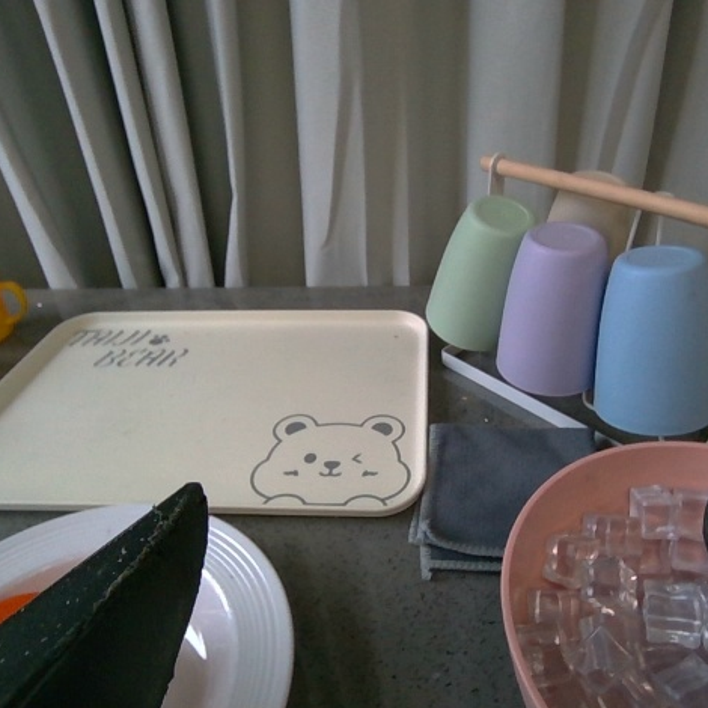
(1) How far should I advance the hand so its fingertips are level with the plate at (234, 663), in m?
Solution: 0.104 m.
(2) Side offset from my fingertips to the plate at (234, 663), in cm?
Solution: 9.3 cm to the left.
